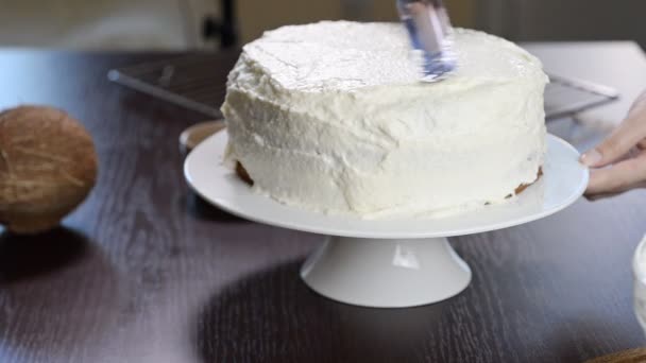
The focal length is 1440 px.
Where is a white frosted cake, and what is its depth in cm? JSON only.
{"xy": [385, 120], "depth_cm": 98.4}
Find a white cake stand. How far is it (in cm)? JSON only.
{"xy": [394, 241], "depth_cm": 107.2}
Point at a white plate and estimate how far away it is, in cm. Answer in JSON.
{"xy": [458, 224], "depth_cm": 98.1}
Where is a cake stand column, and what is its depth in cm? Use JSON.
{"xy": [386, 271], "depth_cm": 106.8}
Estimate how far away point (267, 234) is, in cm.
118.6
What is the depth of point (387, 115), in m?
0.98
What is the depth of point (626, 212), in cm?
120.7
